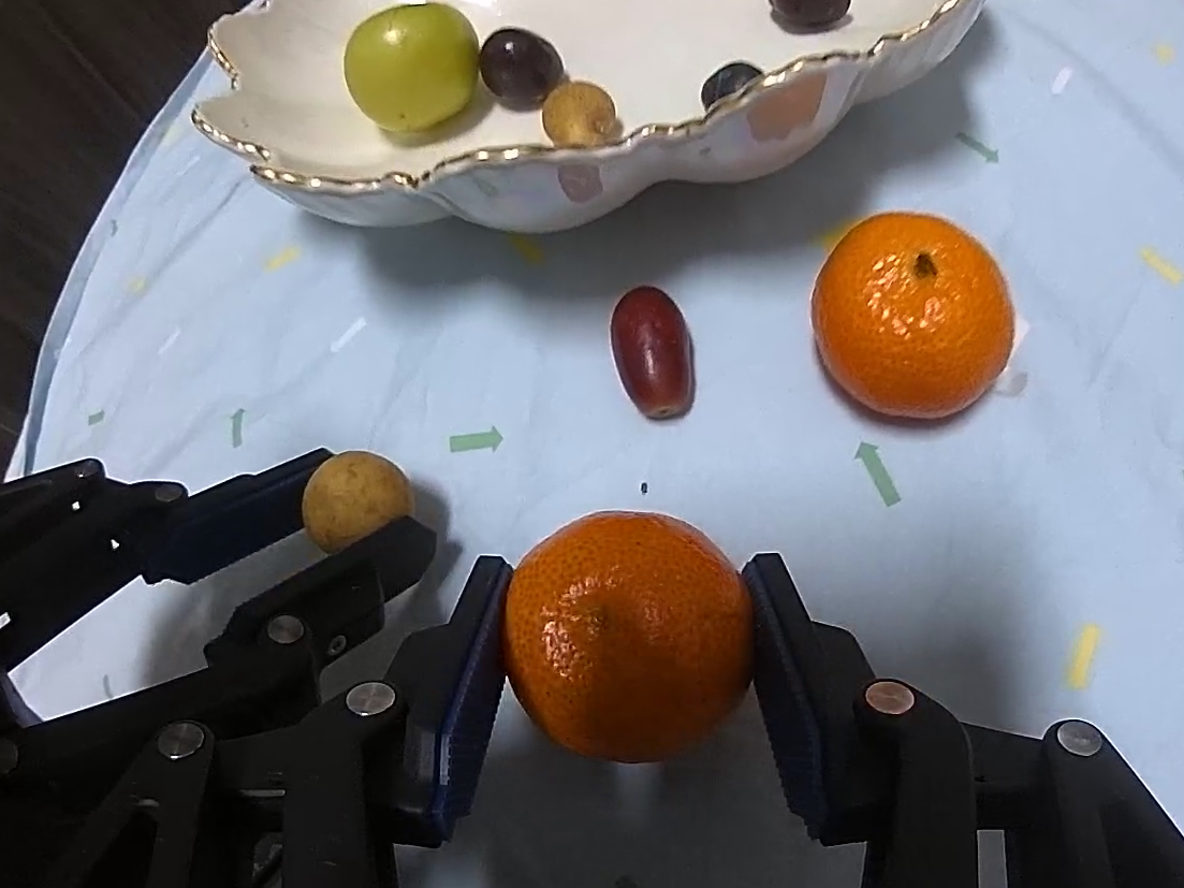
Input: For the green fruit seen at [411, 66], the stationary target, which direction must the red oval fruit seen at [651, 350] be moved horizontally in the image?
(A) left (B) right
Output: A
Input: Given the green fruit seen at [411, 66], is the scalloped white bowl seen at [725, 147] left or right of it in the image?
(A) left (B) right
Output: B
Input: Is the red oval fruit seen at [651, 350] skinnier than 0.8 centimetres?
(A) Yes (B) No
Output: B
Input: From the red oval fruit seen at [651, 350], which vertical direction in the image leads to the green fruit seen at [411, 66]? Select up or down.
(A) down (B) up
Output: B
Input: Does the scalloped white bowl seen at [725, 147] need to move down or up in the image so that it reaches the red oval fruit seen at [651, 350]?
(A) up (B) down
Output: B
